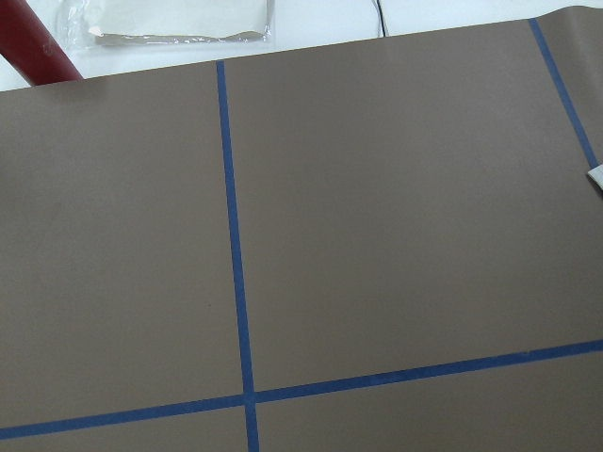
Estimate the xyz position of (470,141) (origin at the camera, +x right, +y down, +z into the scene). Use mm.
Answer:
(193, -99, 501)

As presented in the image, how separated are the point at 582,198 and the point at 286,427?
0.390m

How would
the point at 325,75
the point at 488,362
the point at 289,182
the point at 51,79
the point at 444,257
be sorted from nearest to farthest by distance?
the point at 488,362, the point at 444,257, the point at 289,182, the point at 325,75, the point at 51,79

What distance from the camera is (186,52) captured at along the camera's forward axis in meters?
0.682

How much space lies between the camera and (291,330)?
43.5cm

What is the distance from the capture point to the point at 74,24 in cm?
70.4

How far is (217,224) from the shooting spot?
0.477 m

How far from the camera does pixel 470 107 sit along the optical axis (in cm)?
51.6

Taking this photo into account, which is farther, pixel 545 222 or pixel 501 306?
pixel 545 222

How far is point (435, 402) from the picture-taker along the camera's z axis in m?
0.408

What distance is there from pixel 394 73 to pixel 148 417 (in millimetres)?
466

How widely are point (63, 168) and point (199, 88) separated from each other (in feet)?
0.606

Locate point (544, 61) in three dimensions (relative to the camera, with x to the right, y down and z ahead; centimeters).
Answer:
(29.7, -20.5, 53.5)

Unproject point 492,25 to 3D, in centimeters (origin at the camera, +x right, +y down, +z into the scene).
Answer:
(24.2, -25.8, 55.6)

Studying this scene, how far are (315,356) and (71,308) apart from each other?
0.837 feet

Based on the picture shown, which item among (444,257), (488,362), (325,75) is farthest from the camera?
(325,75)

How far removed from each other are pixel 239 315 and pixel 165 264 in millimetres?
98

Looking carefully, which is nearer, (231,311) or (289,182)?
(231,311)

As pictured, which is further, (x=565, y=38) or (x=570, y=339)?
(x=565, y=38)

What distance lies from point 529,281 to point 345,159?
9.09 inches

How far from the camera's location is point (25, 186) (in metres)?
0.500

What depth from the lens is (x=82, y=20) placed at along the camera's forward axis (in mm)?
705

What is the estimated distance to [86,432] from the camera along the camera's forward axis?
41.0cm
